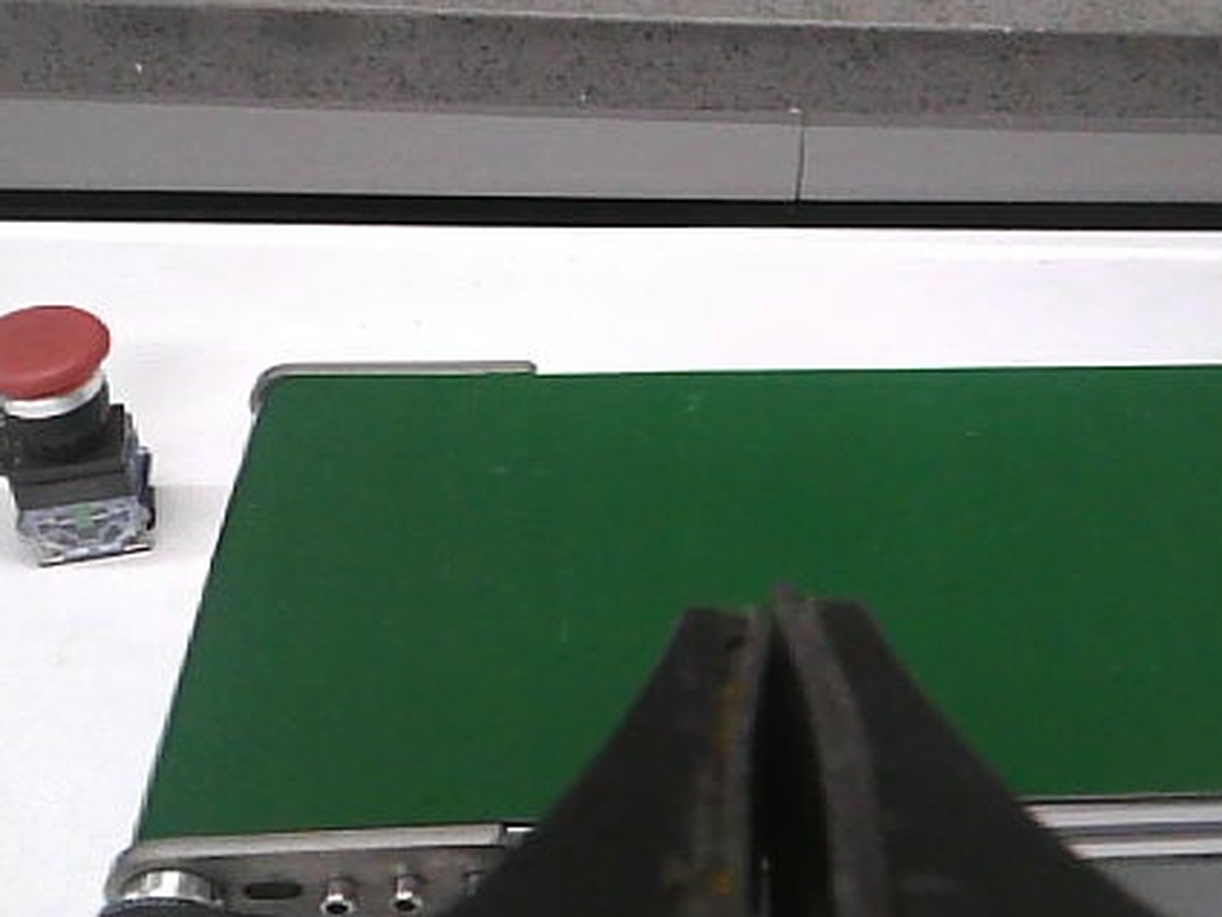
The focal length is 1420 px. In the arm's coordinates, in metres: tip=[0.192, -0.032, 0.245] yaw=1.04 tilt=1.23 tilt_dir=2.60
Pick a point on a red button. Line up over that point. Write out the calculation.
Red button: pixel (44, 350)
Spot straight below the gripper: below the image
Offset right in the image ≈ -0.191 m
Offset up in the image ≈ 0.248 m
Image right, in the arm's axes = (cos(yaw), sin(yaw)) = (cos(1.04), sin(1.04)) = (0.506, 0.862)
Image up, in the arm's axes = (-sin(yaw), cos(yaw)) = (-0.862, 0.506)
Move = offset right * image right + offset up * image up = -0.191 * (0.506, 0.862) + 0.248 * (-0.862, 0.506) = (-0.310, -0.039) m
Target = tip + move = (0.192, -0.032) + (-0.310, -0.039) = (-0.118, -0.071) m
Distance to move = sqrt((-0.310)^2 + (-0.039)^2) = 0.312 m
Already lined up (within 0.02 m)? 0.312 >= 0.02, so no
